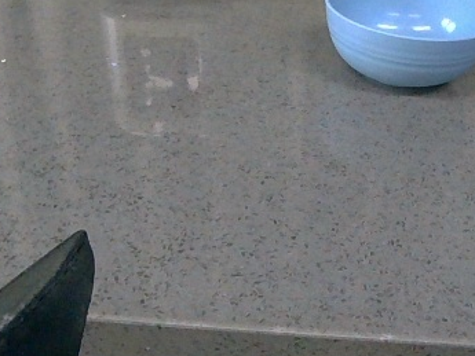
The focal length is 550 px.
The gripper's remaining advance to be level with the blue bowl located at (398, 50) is 27.6 centimetres.
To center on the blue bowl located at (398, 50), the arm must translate right.
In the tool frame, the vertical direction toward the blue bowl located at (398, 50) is down.
